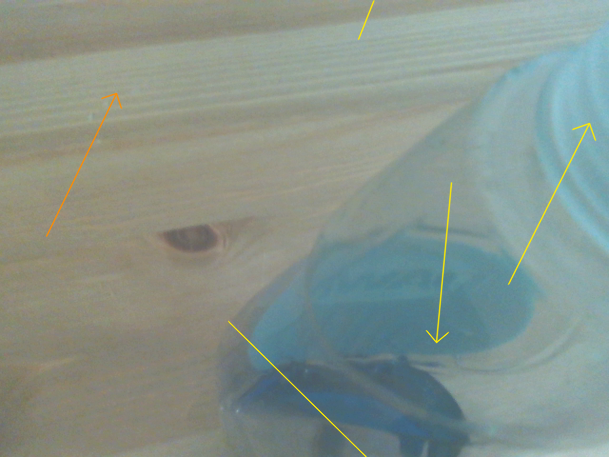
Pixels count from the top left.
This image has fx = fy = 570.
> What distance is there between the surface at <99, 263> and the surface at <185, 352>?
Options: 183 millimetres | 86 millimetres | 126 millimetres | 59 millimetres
59 millimetres
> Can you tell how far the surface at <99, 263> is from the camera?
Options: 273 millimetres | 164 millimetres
273 millimetres
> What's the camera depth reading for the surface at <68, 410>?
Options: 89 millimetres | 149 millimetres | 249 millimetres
249 millimetres
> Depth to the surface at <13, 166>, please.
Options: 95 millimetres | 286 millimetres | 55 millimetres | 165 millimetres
286 millimetres
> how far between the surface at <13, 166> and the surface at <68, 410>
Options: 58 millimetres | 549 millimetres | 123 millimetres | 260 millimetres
123 millimetres
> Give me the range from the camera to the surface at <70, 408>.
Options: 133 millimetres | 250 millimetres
250 millimetres
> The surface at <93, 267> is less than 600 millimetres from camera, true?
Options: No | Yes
Yes
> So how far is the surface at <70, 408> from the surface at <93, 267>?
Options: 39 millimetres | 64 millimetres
64 millimetres
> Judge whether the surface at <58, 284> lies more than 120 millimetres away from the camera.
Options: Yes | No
Yes
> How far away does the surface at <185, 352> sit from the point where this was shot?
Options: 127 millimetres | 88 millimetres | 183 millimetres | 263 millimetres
263 millimetres
